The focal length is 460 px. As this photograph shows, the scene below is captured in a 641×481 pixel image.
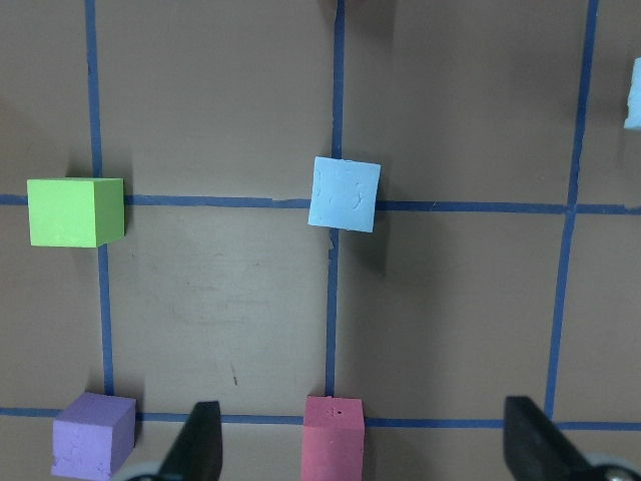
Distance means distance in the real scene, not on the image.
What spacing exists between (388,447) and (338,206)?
0.284 m

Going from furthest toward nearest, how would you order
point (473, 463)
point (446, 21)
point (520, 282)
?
point (473, 463) > point (520, 282) > point (446, 21)

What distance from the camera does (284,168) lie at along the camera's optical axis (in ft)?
1.531

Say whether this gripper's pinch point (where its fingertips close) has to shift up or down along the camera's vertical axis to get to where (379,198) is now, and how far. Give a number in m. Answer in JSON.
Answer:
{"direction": "up", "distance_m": 0.101}

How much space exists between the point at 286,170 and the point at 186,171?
0.331 ft

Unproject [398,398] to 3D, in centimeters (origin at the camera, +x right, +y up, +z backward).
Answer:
(8.1, -16.9, -50.5)

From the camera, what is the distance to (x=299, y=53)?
449mm

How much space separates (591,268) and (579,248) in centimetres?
2.6

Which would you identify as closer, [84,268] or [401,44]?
[401,44]

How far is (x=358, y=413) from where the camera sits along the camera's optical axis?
0.477m

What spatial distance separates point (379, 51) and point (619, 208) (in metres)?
0.289

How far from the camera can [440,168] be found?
0.465 metres

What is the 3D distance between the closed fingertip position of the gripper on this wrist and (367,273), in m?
0.325

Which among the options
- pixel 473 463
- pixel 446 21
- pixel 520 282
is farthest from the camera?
pixel 473 463

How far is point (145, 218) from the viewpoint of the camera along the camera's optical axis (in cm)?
47.5

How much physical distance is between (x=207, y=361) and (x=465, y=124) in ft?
1.187

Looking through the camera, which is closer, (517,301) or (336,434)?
(336,434)

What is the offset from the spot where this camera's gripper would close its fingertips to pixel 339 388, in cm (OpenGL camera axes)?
(0.5, -10.1, -34.3)

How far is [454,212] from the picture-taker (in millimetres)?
472

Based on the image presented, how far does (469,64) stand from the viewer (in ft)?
1.475

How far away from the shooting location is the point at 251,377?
50.2cm

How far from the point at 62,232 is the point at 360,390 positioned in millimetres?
336

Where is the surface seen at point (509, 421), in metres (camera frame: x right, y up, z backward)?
(0.057, -0.054, -0.141)

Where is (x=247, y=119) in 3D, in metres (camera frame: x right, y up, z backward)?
(-0.074, 0.121, -0.459)

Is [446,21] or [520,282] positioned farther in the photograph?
[520,282]

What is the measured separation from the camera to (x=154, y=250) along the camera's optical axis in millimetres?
480

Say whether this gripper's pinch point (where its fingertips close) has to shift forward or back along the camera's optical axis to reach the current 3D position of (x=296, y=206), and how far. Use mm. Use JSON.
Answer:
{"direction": "forward", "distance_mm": 312}
